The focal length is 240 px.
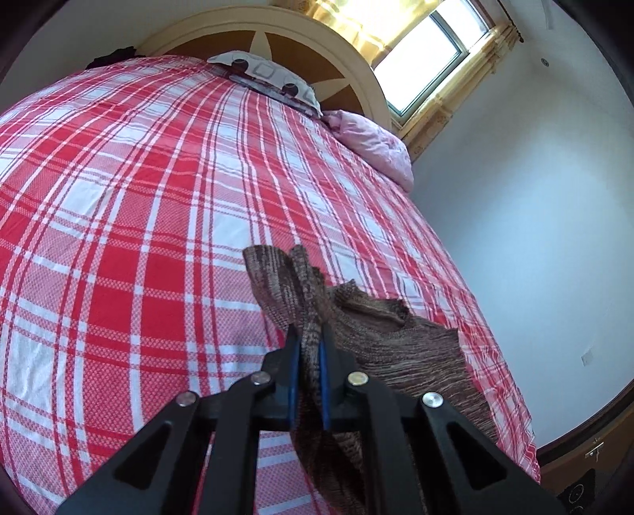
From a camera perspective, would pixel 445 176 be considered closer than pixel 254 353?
No

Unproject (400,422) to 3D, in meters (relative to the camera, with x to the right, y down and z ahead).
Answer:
(0.025, 0.042, 0.054)

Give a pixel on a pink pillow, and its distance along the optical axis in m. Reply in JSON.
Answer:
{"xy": [372, 138], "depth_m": 1.101}

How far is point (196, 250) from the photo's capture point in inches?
7.81

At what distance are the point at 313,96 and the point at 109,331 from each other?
4.166 feet

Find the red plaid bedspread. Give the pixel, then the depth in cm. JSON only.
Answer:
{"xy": [138, 237], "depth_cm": 16.9}

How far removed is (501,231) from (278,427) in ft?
6.626

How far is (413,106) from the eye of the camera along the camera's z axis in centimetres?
142.2

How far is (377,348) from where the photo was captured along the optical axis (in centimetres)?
23.9

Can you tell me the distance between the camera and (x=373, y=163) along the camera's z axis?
1.103 meters

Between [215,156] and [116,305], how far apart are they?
273mm

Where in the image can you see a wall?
[534, 237]

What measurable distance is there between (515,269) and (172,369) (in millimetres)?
1931

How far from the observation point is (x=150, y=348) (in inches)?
5.12

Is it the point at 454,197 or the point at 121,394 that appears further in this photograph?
the point at 454,197

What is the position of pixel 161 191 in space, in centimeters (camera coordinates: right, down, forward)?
(-15.6, -8.2, 21.1)

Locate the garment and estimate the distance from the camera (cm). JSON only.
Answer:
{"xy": [392, 337], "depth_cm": 27.8}

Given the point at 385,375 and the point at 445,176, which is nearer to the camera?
the point at 385,375

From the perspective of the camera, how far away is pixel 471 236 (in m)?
1.626

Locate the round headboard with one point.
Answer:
(317, 43)

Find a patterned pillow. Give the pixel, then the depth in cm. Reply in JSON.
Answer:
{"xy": [269, 75], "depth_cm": 84.0}

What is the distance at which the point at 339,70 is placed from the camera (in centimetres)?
109.9

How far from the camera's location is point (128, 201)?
0.590ft
